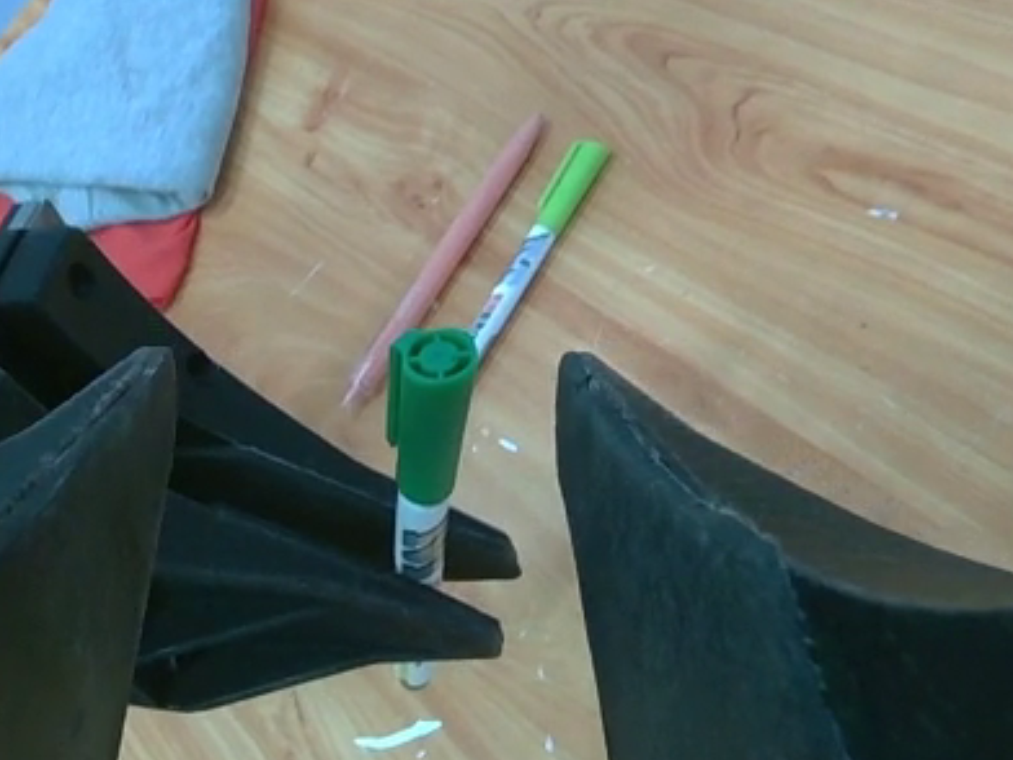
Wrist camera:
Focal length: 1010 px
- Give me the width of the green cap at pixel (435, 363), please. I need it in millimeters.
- About 13 mm.
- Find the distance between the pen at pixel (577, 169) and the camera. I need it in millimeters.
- Depth: 397 mm.
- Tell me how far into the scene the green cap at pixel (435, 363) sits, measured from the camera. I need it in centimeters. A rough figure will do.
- 16 cm or so.
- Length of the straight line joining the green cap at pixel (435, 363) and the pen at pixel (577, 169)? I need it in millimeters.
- They're about 256 mm apart.
